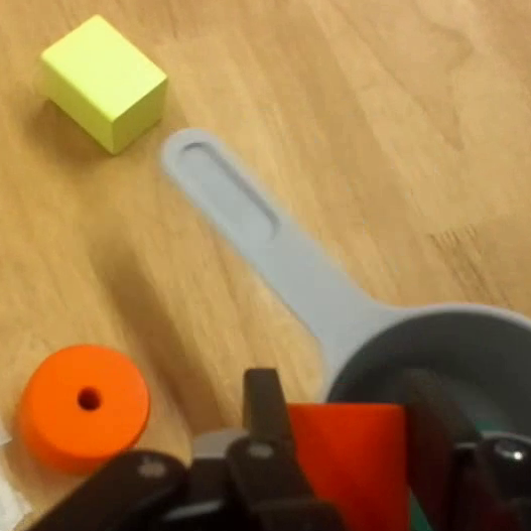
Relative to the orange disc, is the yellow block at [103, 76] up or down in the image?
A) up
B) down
A)

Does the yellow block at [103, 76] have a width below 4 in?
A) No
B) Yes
B)

